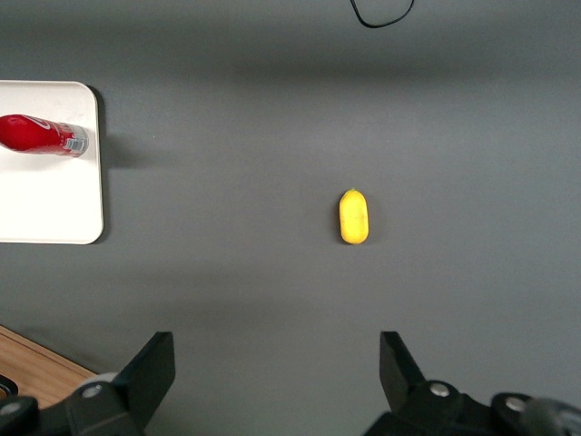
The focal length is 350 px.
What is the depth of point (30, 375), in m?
0.562
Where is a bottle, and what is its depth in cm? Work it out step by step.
Position in the image: (24, 133)
Endpoints: (42, 153), (45, 119)
Apparent size = sqrt((45 - 42)**2 + (153 - 119)**2) = 34 px
Real size ~ 4.8 cm
Distance from the camera = focal length * real size / apparent size = 350 * 4.8 / 34 = 49.4 cm
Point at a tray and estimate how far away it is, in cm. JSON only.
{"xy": [51, 203], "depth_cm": 58.8}
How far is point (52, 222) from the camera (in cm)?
59.2
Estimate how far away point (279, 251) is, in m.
0.595
